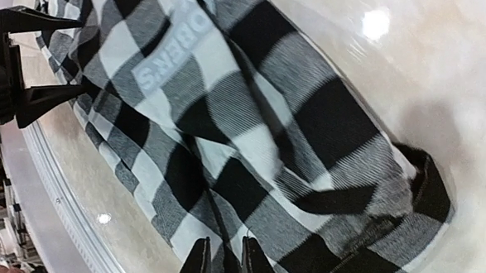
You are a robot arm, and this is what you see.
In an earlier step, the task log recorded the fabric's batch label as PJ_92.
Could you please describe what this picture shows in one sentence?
A black, grey and white checkered piece of fabric lies on a shiny, pale surface, with dark gripper fingers visible at the left and bottom edges of the photo.
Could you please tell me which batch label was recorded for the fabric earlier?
The recorded batch label was PJ_92.
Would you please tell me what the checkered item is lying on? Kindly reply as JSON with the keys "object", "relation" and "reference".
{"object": "checkered fabric", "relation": "on", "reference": "shiny pale surface"}
Which way and how far, on each of its three axes, should the hand travel to reach the shirt seen at (229,106), in centimeters?
right 0.3 centimetres, up 1.8 centimetres, forward 8.5 centimetres
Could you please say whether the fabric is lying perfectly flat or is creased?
The fabric is creased, with visible folds and wrinkles.
